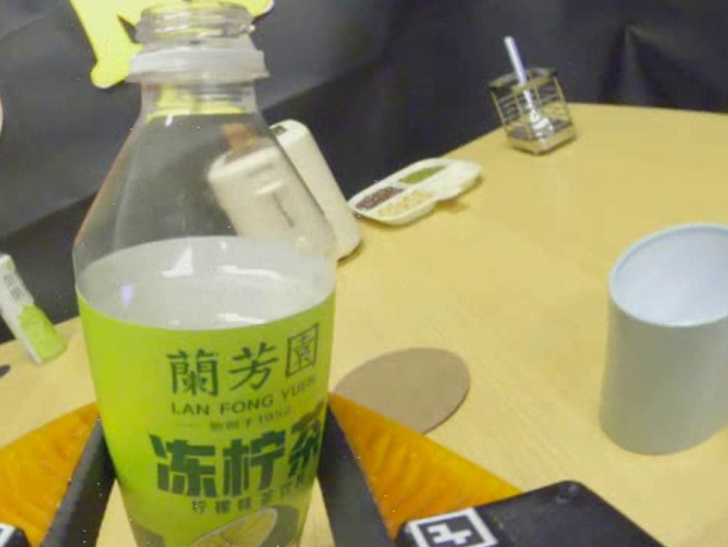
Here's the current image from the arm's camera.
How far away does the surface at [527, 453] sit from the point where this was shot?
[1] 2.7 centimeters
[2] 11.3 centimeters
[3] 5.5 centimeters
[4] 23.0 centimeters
4
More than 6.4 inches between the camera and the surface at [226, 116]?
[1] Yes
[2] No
2
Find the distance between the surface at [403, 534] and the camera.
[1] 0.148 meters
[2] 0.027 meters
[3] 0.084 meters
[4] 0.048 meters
3
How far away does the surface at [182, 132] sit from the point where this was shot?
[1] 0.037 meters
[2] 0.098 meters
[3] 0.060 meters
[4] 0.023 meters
2
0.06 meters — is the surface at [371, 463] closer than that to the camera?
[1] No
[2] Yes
1
